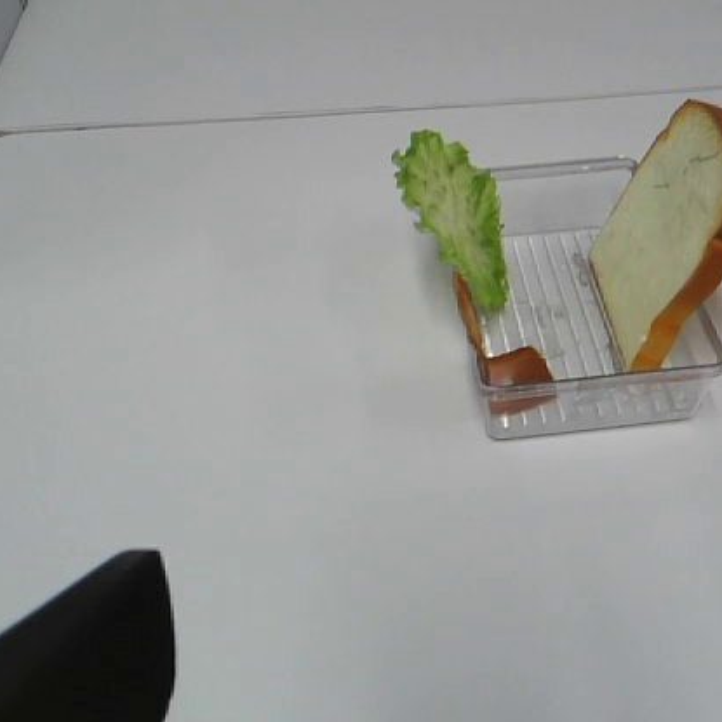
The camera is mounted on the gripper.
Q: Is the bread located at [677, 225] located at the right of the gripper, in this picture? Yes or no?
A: Yes.
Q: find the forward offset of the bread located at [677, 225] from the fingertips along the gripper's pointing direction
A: 36.7 centimeters.
